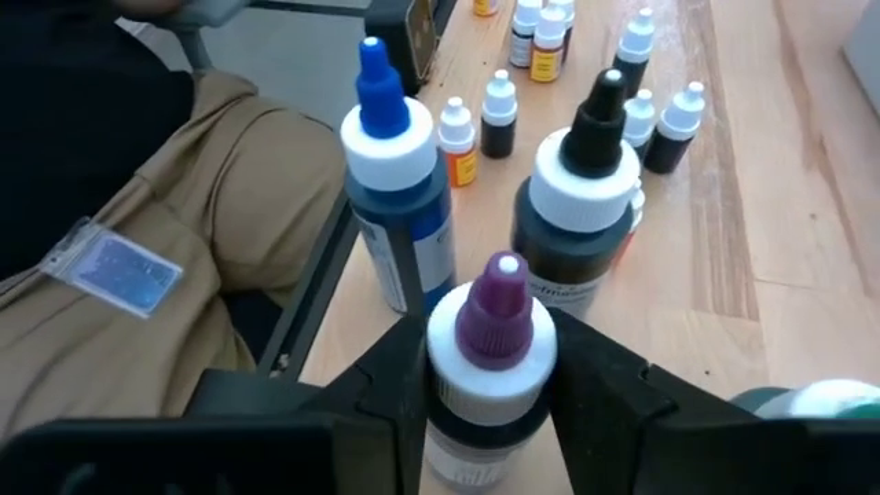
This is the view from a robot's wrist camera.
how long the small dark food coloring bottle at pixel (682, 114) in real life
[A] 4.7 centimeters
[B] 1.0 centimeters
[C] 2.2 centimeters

A

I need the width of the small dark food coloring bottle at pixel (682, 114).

1.8 centimeters

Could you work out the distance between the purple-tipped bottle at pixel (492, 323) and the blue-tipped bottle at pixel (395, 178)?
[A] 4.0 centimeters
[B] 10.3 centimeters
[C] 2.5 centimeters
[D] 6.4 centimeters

D

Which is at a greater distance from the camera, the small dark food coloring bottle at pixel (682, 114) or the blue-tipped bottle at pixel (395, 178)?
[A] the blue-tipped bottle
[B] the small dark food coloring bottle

B

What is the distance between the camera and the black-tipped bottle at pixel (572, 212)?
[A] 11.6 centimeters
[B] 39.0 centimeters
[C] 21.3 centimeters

A

